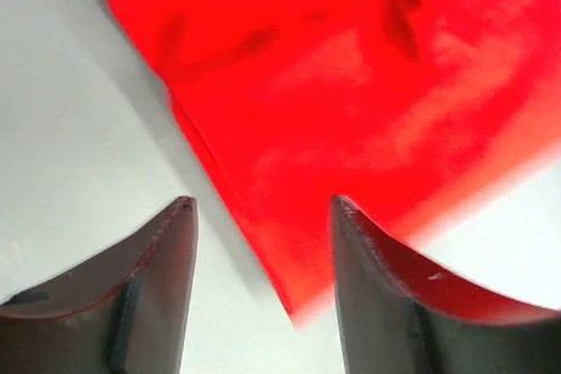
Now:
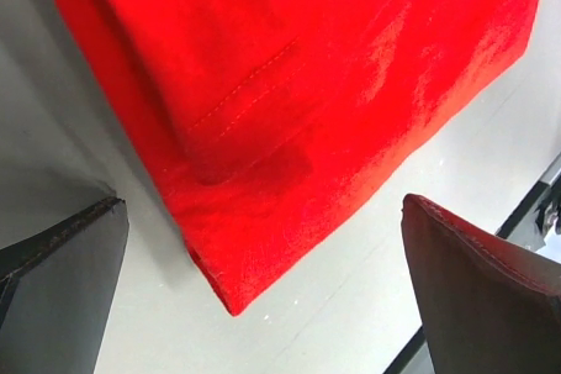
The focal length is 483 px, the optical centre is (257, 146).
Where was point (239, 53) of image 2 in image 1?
[259, 140]
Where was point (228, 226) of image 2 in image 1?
[276, 247]
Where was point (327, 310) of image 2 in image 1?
hidden
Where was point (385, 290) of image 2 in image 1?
hidden
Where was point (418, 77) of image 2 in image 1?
[436, 152]
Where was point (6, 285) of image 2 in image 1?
on the gripper
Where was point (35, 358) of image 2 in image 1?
on the gripper
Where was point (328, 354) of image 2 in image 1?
out of view
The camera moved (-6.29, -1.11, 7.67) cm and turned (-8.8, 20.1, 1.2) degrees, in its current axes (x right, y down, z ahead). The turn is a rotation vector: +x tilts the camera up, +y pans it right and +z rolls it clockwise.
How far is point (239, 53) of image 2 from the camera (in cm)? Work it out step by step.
Match in image 1: (259, 140)
Lens distortion: small
Corrected for the turn = (259, 140) rotated by (8.8, -20.1, -1.2) degrees = (80, 63)
Parallax in x = 80 - 239 = -159 px
Pixels from centre = 80 - 257 = -177 px
Depth = (focal length * move right - pixels from centre * move ahead) / parallax = (483 * (-6.29) - (-177) * 7.67) / (-159) = (-3038.07 - (-1357.59)) / (-159) = -1680.48 / (-159) = 10.6 cm
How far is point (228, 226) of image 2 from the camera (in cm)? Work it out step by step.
Match in image 1: (276, 247)
Lens distortion: small
Corrected for the turn = (276, 247) rotated by (8.8, -20.1, -1.2) degrees = (104, 175)
Parallax in x = 104 - 228 = -124 px
Pixels from centre = 104 - 257 = -153 px
Depth = (focal length * move right - pixels from centre * move ahead) / parallax = (483 * (-6.29) - (-153) * 7.67) / (-124) = (-3038.07 - (-1173.51)) / (-124) = -1864.56 / (-124) = 15.0 cm
